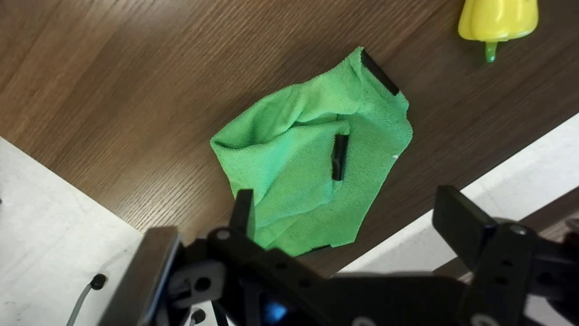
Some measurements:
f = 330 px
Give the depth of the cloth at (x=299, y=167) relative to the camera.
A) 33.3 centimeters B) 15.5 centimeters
A) 33.3 centimeters
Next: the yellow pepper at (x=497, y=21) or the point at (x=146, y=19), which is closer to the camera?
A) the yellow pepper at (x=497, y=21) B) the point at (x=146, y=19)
A) the yellow pepper at (x=497, y=21)
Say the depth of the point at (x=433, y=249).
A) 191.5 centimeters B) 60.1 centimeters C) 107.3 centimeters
C) 107.3 centimeters
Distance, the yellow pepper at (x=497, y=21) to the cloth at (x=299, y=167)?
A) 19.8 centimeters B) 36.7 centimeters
A) 19.8 centimeters
